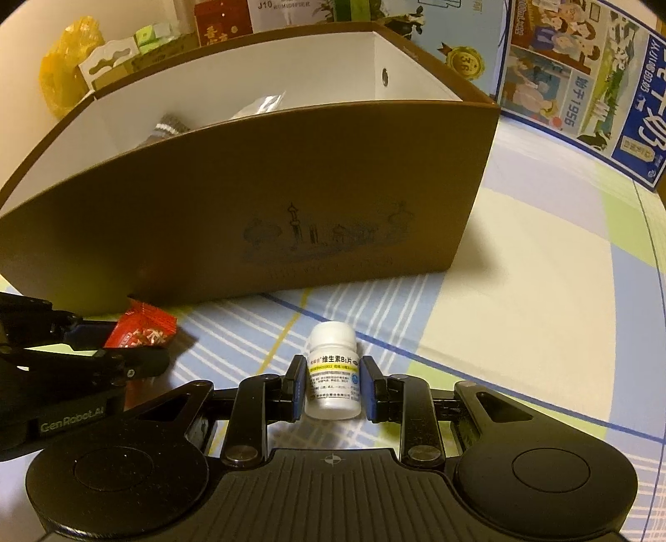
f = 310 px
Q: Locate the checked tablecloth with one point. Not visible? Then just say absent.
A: (520, 333)
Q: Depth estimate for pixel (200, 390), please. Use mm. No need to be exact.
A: 84 mm
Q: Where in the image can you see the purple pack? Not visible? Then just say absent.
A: absent
